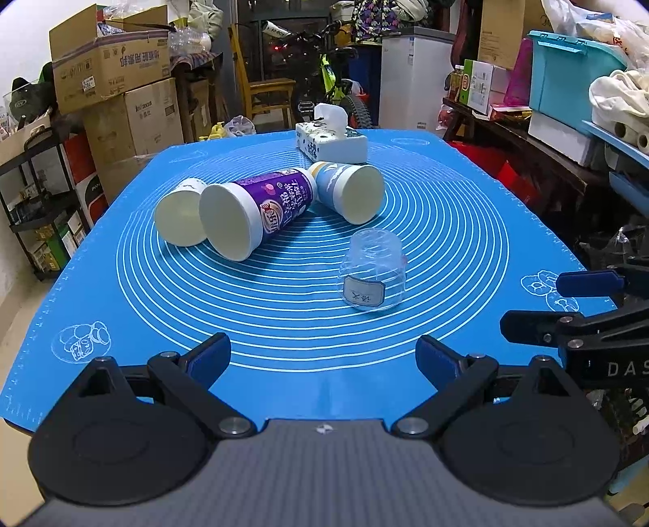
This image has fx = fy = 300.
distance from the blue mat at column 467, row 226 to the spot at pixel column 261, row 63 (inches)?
distance from the blue mat at column 467, row 226 to the spot at pixel column 261, row 63 is roughly 121.3 inches
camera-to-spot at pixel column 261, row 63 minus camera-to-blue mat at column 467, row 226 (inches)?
Relative to the camera, the spot at pixel column 261, row 63 is deeper than the blue mat at column 467, row 226 by 85.9 inches.
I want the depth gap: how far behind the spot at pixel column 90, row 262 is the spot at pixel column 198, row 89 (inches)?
The spot at pixel column 198, row 89 sits deeper in the scene than the spot at pixel column 90, row 262, by 42.0 inches.
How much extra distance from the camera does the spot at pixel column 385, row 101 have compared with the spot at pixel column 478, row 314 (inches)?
Relative to the camera, the spot at pixel column 385, row 101 is deeper than the spot at pixel column 478, row 314 by 59.3 inches.
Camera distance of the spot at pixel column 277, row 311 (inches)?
The spot at pixel column 277, row 311 lies at roughly 9.6 inches from the camera.
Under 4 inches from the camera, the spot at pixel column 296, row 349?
No.
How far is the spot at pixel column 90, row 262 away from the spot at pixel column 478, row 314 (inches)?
The spot at pixel column 90, row 262 and the spot at pixel column 478, row 314 are 17.2 inches apart.
